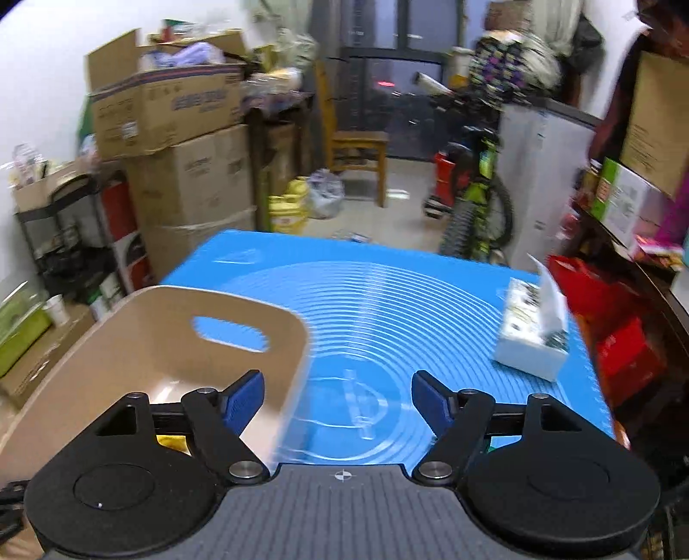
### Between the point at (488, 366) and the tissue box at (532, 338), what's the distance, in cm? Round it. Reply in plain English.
The actual distance between the point at (488, 366) and the tissue box at (532, 338) is close to 6 centimeters.

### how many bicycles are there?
there's one bicycle.

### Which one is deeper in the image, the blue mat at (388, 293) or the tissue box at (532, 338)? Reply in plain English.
Depth comparison of the tissue box at (532, 338) and the blue mat at (388, 293): the farther is the blue mat.

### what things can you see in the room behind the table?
there are stacked cardboard boxes, a wooden chair, a bicycle, a black shelf and some bags.

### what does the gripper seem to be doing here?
it looks like it's working over a table with a beige bin on it, maybe to move something into or out of the bin.

